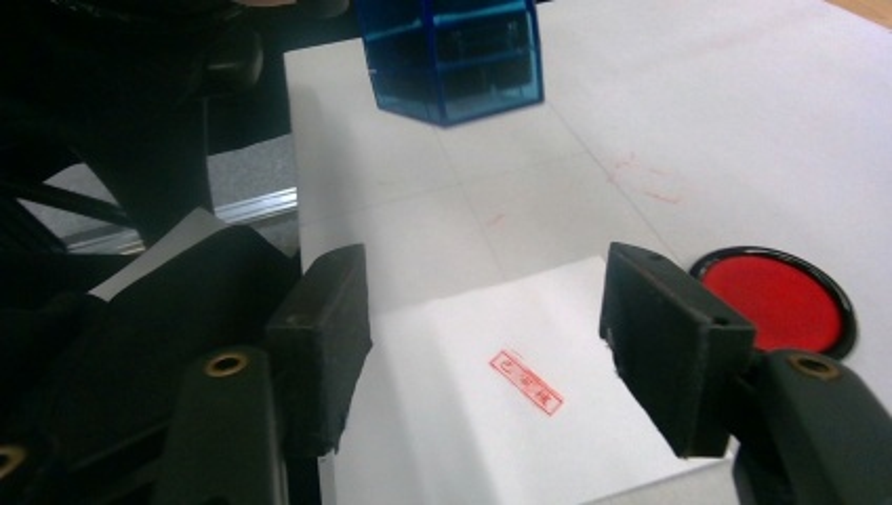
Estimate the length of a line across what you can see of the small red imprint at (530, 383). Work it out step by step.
Actual size ≈ 3.5 cm
Edge pixels: (498, 356), (558, 408)
Size in the image = sqrt((558 - 498)^2 + (408 - 356)^2) = 79 px
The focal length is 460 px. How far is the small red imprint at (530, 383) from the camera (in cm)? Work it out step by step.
Depth = focal length * actual size / size in the image = 460 * 3.5 / 79 = 20.4 cm
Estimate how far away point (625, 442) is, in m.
0.185
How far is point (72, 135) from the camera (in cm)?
30.3
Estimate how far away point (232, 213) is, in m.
1.316
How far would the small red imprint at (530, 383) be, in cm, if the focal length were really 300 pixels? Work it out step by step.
Depth = focal length * actual size / size in the image = 300 * 3.5 / 79 = 13.3 cm
